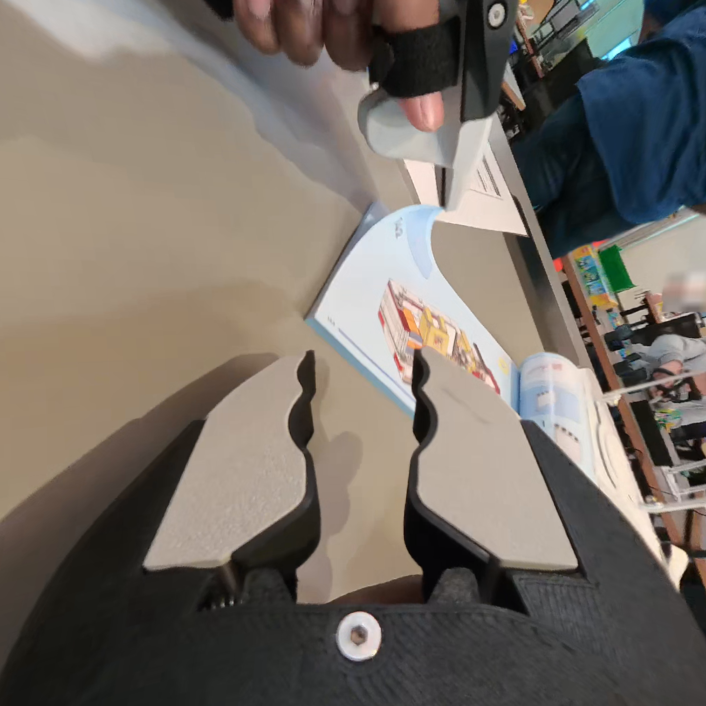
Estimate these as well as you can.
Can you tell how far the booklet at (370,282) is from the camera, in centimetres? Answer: The camera is 21.8 cm from the booklet at (370,282).
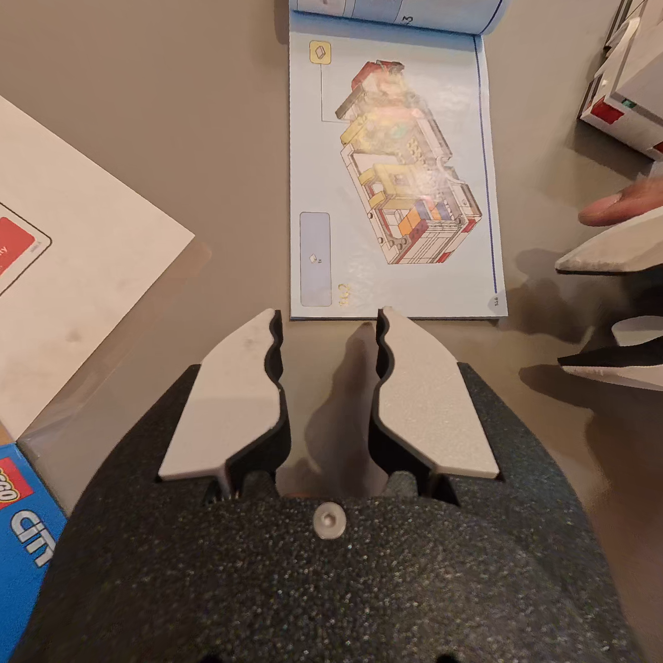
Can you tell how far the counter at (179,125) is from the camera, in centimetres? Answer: The camera is 15.9 cm from the counter at (179,125).
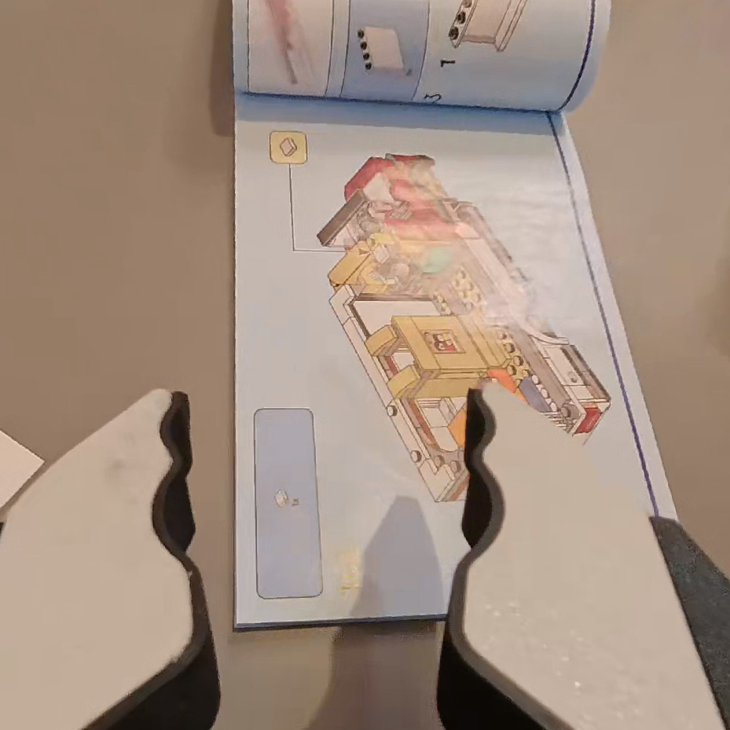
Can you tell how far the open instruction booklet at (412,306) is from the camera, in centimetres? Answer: The camera is 21.0 cm from the open instruction booklet at (412,306).
